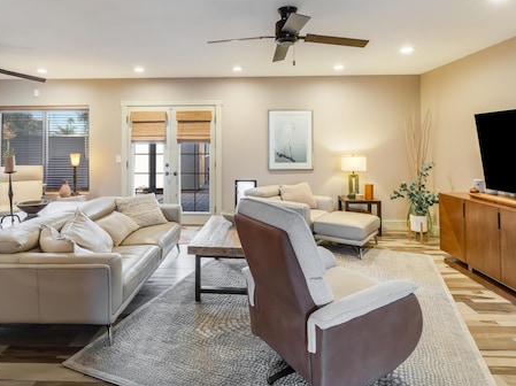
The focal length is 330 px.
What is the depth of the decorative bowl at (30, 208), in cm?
308.6
